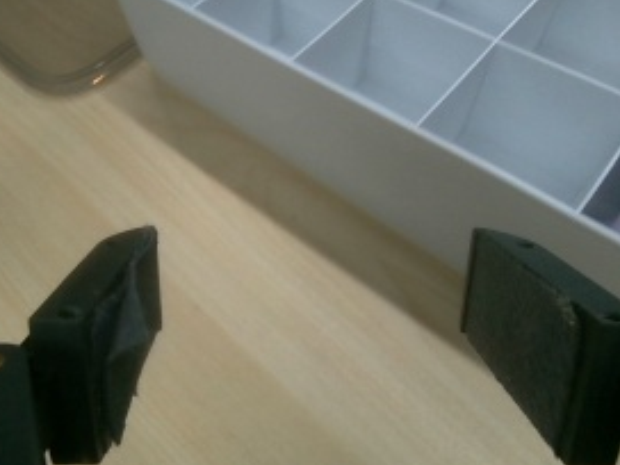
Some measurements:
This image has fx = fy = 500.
The depth at the surface at 593,249 is fifteen centimetres.
Relative to the camera, the surface at 7,178 sits at a depth of twenty-five centimetres.
Checking the surface at 580,379 against the surface at 204,110, the one with less depth is the surface at 580,379.
From where the picture was taken, the surface at 135,222 is about twenty-four centimetres away.
Measured from the camera, the surface at 327,7 is twenty-six centimetres away.
The estimated depth of the surface at 242,83 from the camera is twenty-one centimetres.
